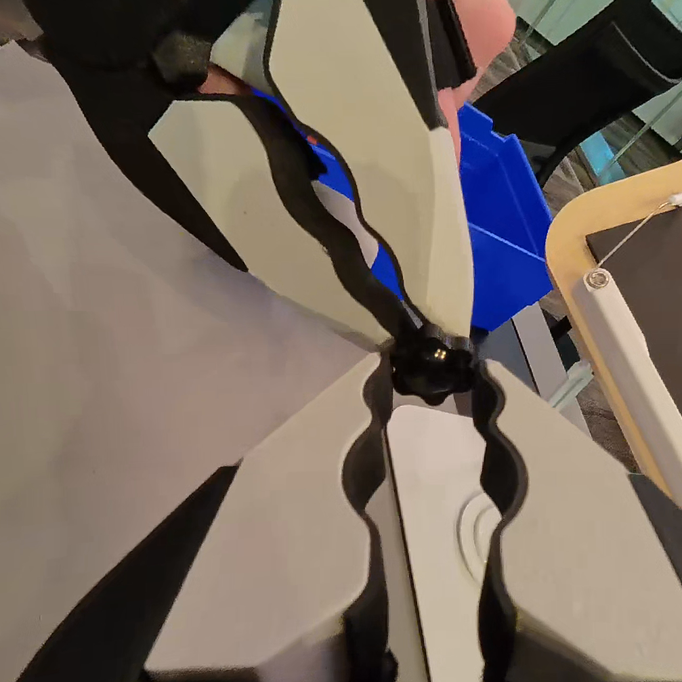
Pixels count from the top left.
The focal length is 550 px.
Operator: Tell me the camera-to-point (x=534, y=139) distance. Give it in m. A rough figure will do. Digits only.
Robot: 1.39
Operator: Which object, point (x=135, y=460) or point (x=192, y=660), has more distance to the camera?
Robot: point (x=135, y=460)
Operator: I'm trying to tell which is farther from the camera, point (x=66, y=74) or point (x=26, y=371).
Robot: point (x=26, y=371)
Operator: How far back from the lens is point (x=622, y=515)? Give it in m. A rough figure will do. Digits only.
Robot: 0.08
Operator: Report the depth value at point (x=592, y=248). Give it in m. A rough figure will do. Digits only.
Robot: 0.30
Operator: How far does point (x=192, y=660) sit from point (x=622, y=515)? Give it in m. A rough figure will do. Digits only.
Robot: 0.06
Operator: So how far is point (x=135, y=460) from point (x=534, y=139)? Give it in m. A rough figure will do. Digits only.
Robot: 1.38
